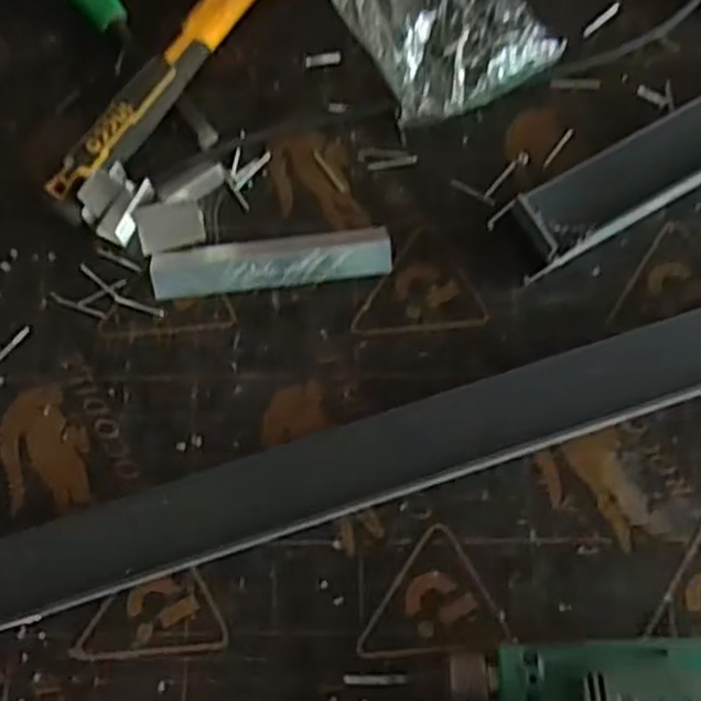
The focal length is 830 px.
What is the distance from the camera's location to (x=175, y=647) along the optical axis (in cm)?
49.1

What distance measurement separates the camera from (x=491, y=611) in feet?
1.64

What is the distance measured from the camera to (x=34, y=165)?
58.6cm

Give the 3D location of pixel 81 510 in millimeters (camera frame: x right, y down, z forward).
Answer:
(-164, 97, 503)

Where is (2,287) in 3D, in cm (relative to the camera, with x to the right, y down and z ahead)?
(-23.3, -4.3, 55.3)

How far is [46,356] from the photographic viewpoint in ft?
1.78

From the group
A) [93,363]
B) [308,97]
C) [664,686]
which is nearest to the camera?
[664,686]

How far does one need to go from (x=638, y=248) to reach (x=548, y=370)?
119mm

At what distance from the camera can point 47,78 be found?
1.985 ft

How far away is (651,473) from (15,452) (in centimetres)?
39.8

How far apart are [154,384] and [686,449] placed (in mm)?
338

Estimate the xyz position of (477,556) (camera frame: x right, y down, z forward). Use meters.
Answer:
(0.077, 0.125, 0.509)

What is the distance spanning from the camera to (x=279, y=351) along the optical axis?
544 millimetres

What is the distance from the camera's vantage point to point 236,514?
0.51 meters

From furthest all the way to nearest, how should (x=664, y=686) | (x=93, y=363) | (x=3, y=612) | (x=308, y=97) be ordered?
(x=308, y=97)
(x=93, y=363)
(x=3, y=612)
(x=664, y=686)

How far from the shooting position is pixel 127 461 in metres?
0.52

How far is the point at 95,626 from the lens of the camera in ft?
1.62

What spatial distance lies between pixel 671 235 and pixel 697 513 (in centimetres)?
18.6

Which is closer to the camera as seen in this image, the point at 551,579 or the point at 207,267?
the point at 551,579

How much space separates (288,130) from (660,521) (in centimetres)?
35.7

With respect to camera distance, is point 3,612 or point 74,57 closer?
point 3,612

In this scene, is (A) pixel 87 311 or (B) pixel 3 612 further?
(A) pixel 87 311

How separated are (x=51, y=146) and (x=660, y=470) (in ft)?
1.53
